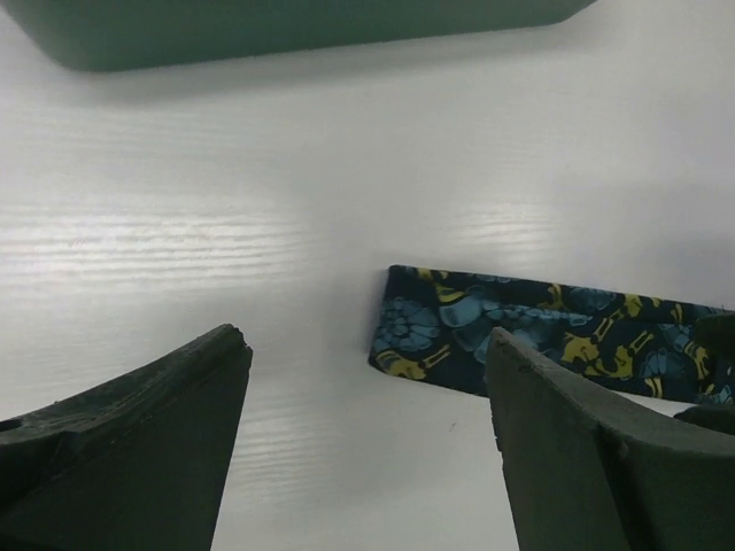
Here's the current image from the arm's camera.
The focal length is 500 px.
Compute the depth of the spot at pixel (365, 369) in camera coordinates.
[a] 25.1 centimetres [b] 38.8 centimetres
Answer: [a]
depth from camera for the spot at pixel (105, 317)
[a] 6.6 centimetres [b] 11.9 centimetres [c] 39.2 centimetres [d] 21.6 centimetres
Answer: [d]
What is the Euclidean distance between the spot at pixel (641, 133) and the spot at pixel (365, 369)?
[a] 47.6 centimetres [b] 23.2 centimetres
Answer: [b]
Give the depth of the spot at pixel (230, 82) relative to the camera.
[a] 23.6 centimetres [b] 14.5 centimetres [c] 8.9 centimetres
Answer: [a]
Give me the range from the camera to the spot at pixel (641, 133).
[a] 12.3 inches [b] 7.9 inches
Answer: [a]
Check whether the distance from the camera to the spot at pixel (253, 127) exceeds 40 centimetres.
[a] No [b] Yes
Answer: [a]
